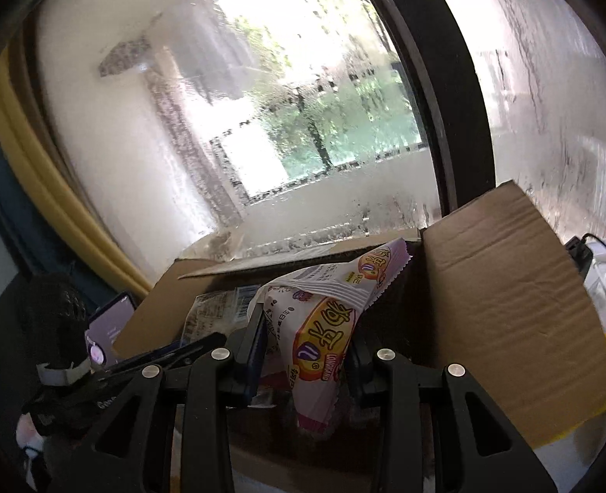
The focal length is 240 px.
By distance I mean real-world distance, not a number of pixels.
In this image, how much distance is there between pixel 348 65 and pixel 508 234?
0.846 ft

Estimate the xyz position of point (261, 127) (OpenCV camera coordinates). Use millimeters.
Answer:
(-58, -167, 302)

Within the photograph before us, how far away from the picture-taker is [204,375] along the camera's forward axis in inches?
2.48

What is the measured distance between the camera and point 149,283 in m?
0.375

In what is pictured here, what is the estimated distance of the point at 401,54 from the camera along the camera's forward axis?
198 millimetres

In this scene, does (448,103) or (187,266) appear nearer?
(448,103)

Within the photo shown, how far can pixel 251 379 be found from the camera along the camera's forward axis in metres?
0.070

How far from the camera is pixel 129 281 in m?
0.338

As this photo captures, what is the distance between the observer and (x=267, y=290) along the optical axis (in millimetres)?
114

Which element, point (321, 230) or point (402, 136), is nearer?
point (402, 136)

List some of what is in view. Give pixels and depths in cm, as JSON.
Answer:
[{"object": "box", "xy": [499, 302], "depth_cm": 11.2}, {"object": "purple screen", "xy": [111, 325], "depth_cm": 34.7}]

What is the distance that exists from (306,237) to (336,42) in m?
0.309

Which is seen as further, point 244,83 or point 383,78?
point 244,83

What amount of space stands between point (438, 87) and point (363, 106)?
0.341 feet

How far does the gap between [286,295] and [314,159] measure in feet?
0.860

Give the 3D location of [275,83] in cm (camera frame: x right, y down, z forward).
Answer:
(-3.7, -21.5, 26.0)

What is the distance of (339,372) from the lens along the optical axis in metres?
0.084

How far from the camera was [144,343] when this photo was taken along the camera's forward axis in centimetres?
24.9
